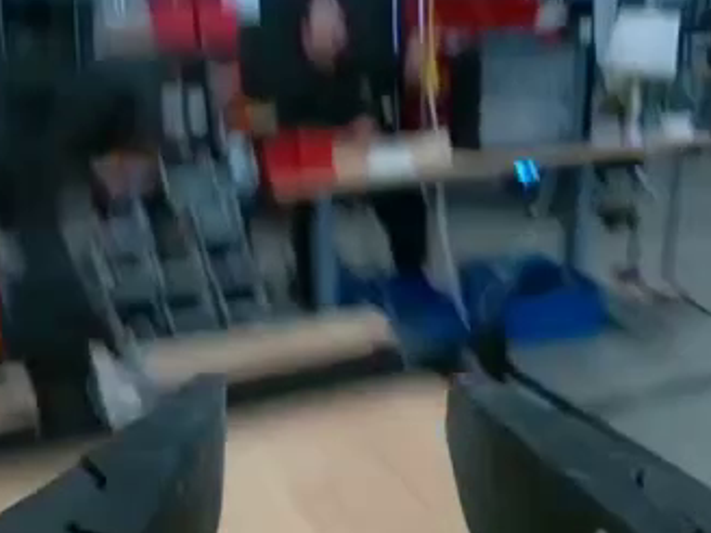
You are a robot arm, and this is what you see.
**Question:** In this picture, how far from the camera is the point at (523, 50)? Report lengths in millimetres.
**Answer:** 2435

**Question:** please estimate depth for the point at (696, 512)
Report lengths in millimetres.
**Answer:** 67

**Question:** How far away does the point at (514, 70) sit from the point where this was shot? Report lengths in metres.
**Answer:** 2.442

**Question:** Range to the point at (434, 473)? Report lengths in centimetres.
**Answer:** 56.1

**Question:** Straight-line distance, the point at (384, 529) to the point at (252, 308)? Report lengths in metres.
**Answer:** 1.926

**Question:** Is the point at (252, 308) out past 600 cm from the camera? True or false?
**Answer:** False.

